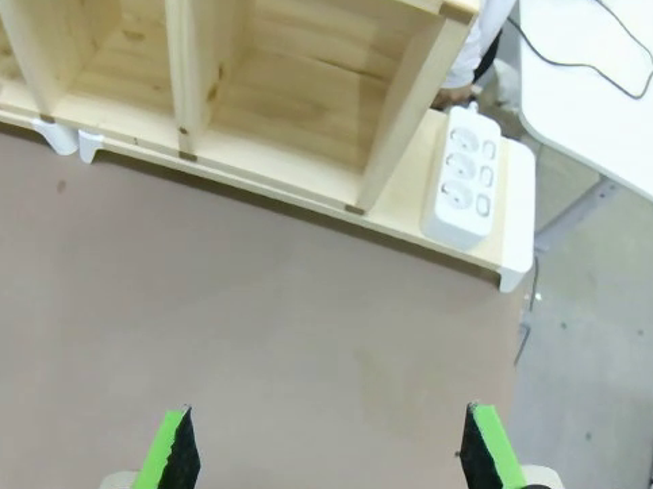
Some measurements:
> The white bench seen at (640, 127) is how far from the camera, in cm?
83.3 centimetres
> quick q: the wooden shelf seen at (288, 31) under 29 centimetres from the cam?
nope
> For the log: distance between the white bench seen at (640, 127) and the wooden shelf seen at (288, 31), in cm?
73.4 centimetres
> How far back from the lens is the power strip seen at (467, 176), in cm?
53.6 centimetres
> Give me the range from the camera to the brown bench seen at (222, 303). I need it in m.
0.511 metres
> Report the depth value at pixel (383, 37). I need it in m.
0.521 metres
